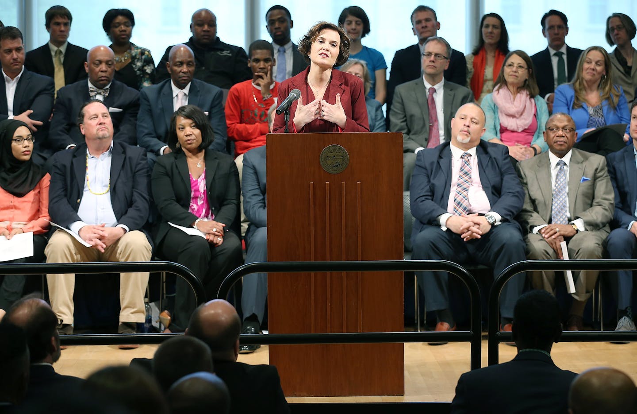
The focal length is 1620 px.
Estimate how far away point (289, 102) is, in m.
6.711
